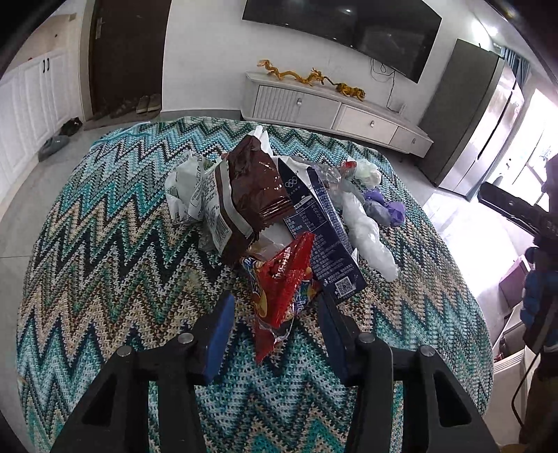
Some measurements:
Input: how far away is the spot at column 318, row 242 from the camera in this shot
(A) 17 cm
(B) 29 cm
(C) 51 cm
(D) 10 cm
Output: (A)
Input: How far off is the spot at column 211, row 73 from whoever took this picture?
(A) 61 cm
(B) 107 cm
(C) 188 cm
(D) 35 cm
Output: (B)
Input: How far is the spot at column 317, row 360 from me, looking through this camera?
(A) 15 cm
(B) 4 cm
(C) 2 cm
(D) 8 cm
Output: (A)
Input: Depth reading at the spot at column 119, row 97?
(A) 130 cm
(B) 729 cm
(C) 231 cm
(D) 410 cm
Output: (A)
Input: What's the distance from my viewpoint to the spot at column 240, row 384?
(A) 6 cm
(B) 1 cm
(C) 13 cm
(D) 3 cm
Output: (C)
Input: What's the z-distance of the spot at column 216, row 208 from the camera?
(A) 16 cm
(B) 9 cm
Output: (A)
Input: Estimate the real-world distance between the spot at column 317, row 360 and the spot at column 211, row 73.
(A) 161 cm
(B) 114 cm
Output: (A)
